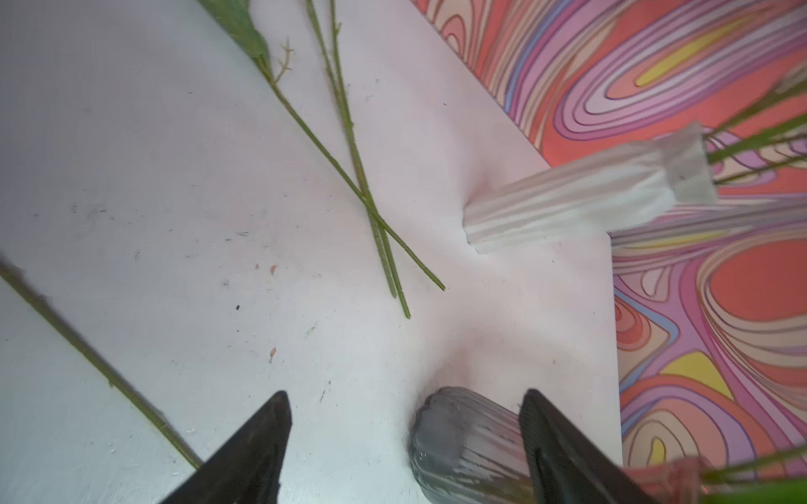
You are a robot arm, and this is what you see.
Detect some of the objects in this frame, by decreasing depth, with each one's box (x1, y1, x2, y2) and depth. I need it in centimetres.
- white ribbed vase: [464, 122, 717, 253]; 25.4 cm
- clear glass vase: [409, 387, 535, 504]; 24.8 cm

